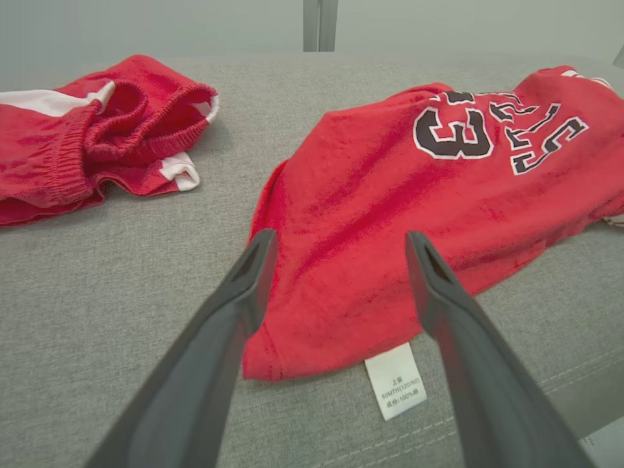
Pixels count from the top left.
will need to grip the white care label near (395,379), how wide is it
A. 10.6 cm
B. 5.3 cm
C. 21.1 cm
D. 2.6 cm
D.
